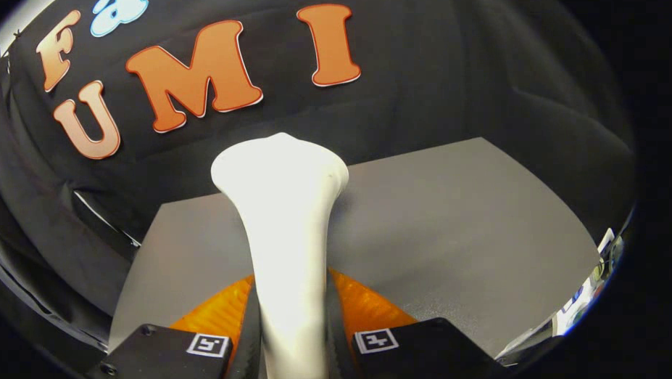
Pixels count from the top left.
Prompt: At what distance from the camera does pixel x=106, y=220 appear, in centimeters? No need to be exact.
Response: 72 centimeters

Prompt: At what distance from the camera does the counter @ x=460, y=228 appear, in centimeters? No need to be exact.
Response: 22 centimeters

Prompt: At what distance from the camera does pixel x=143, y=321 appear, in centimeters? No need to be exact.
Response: 14 centimeters

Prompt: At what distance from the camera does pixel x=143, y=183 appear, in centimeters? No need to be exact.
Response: 68 centimeters

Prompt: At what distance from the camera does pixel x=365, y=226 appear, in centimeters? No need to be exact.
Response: 24 centimeters

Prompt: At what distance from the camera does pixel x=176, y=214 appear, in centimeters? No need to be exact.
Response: 30 centimeters

